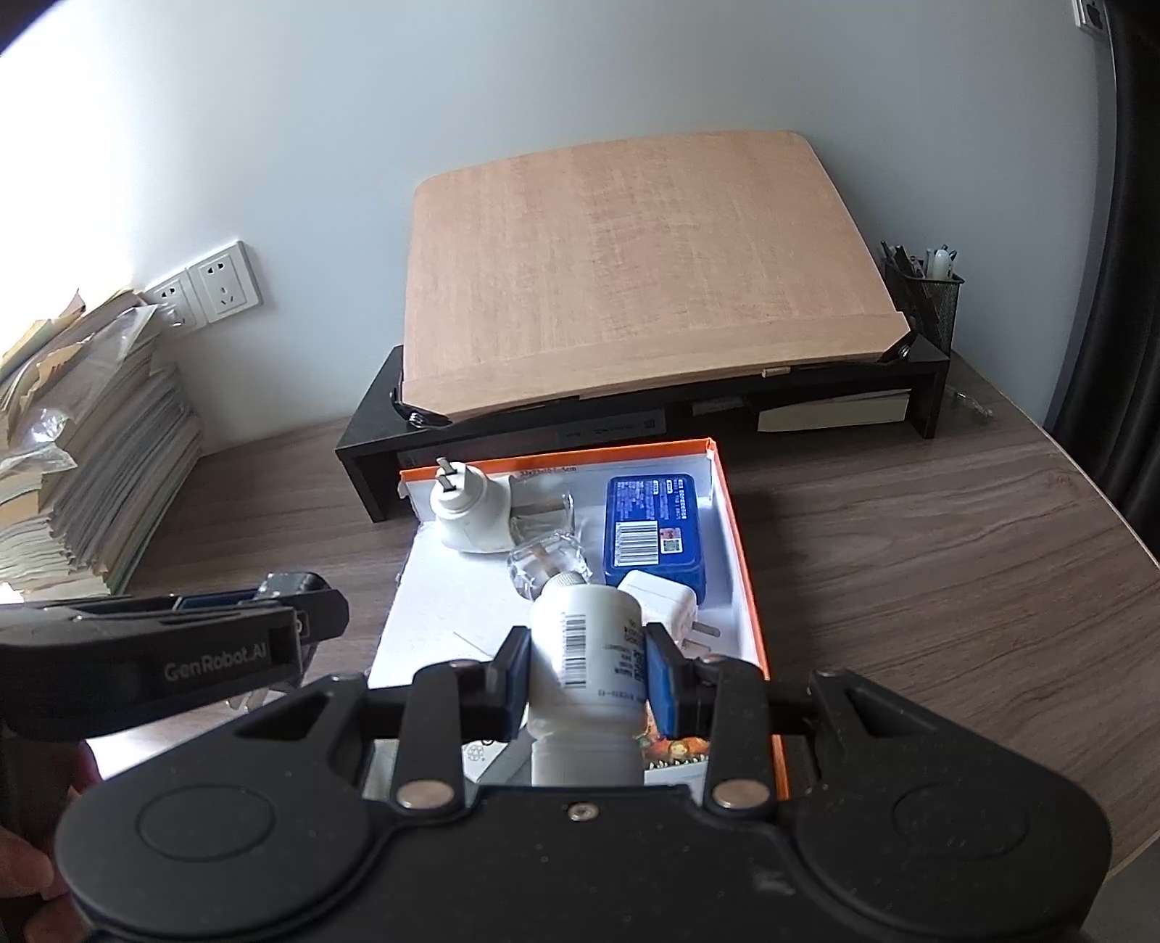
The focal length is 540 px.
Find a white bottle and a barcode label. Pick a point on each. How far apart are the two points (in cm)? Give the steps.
White bottle: at (586, 698), depth ≈ 11.4 cm
Barcode label: at (634, 548), depth ≈ 30.7 cm
Gap in the image plane ≈ 3.4 cm
Depth gap = 30.7 − 11.4 = 19.3 cm
Distance = √(gap in the image plane² + depth gap²) = √(3.4² + 19.3²) = 19.6 cm
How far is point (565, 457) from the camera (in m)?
0.368
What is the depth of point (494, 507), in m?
0.340
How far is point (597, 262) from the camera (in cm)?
38.7
